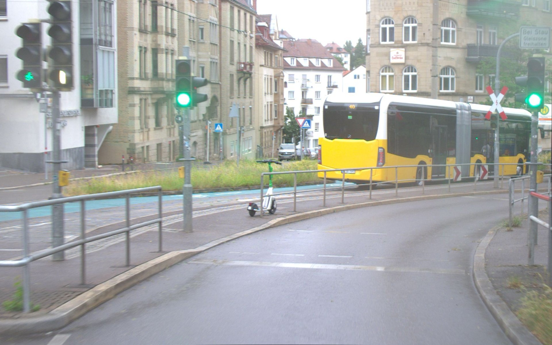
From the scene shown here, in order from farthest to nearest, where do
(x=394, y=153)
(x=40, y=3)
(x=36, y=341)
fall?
(x=40, y=3)
(x=394, y=153)
(x=36, y=341)

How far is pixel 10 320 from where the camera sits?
782 cm

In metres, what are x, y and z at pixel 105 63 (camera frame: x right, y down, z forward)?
(-9.14, -5.70, 53.47)

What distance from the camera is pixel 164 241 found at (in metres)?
15.5

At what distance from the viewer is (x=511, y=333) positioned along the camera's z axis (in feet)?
25.6

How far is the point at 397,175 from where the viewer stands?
33.1 meters

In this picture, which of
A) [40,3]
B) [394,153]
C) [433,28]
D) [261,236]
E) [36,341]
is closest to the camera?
[36,341]

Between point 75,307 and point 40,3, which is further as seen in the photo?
point 40,3

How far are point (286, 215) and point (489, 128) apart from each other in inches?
688

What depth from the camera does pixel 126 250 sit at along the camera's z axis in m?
13.6

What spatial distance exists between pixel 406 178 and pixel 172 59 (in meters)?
37.0

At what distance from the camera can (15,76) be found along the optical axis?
5401 centimetres

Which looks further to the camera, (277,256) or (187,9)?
(187,9)

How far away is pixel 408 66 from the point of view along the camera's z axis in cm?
6757

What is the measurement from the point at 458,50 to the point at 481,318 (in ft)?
203

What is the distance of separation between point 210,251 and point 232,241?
5.04ft

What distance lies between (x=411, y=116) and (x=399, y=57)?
30.3 meters

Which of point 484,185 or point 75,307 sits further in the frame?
point 484,185

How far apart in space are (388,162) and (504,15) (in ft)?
146

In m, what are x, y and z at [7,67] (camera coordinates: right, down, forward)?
(-14.52, -5.50, 53.68)

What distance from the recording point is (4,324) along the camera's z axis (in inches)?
309

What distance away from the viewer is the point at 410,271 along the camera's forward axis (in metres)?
12.3

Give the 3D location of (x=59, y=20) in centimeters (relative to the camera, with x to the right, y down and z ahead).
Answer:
(-1078, -741, 4937)
